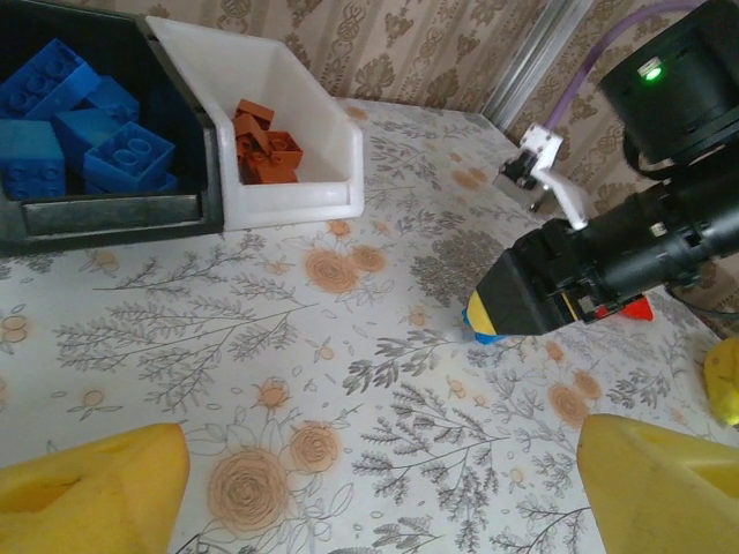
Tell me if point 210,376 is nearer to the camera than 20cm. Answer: nope
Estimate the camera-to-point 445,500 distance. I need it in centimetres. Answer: 26.1
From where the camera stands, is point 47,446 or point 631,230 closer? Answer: point 47,446
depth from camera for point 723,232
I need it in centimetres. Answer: 23.8
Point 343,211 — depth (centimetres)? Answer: 36.0
